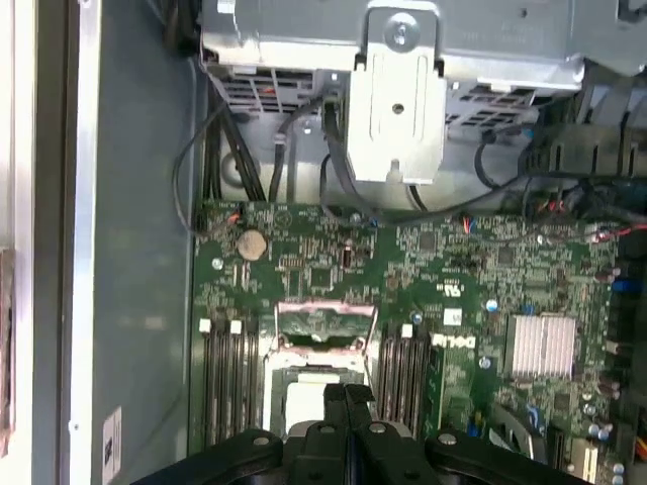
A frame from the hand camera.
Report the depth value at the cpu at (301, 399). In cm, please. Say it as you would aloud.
twenty-eight centimetres

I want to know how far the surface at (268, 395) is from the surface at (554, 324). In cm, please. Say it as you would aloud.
twenty-one centimetres

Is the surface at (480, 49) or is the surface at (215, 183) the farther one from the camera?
the surface at (215, 183)

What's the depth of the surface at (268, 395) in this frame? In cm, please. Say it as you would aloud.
twenty-nine centimetres

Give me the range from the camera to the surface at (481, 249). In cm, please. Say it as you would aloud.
twenty-nine centimetres

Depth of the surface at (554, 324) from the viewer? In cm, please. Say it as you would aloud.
twenty-eight centimetres

